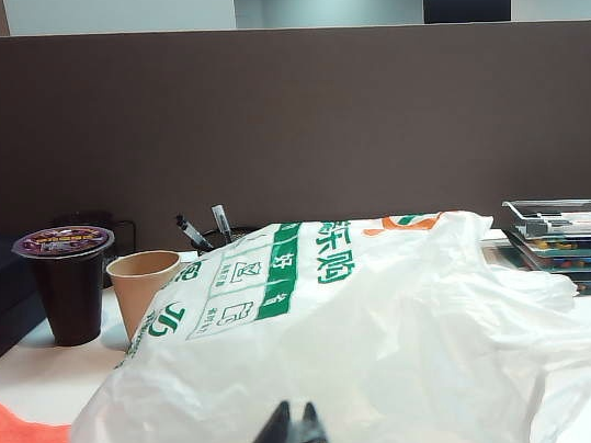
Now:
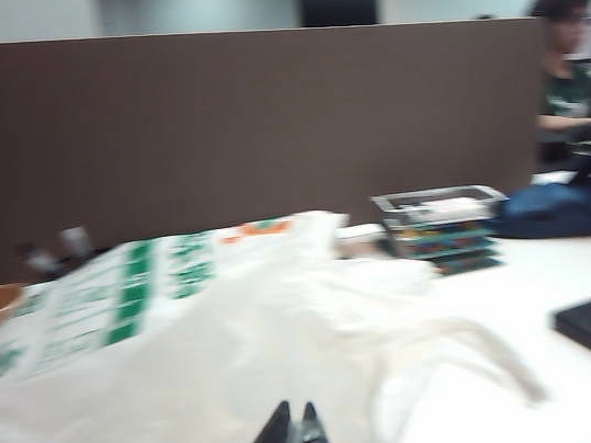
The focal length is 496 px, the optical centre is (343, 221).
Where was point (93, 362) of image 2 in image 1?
[249, 333]
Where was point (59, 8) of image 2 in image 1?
[208, 0]
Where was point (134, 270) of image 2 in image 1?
[282, 250]
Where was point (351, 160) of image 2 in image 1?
[481, 162]
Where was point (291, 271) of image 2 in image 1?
[439, 271]
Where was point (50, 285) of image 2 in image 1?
[207, 255]
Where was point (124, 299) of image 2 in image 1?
[274, 277]
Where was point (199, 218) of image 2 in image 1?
[328, 208]
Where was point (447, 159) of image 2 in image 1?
[588, 168]
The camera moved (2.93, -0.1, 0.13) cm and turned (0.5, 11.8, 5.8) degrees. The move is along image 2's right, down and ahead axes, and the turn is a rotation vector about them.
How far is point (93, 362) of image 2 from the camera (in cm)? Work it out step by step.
In image 1: (249, 333)
Lens distortion: small
Corrected for the turn = (249, 333) rotated by (-0.5, -11.8, -5.8) degrees = (150, 359)
Shift in x = 150 - 93 = 57 px
Pixels from centre = 150 - 343 = -193 px
Depth = (focal length * move right - pixels from centre * move ahead) / shift = (496 * 2.93 - (-193) * 0.13) / 57 = (1453.28 - (-25.09)) / 57 = 1478.37 / 57 = 25.9 cm
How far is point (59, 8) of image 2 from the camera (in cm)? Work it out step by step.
In image 1: (208, 0)
Lens distortion: small
Corrected for the turn = (208, 0) rotated by (-0.5, -11.8, -5.8) degrees = (67, 7)
Shift in x = 67 - 59 = 8 px, too small to triangulate
Depth ≈ 207.8 cm
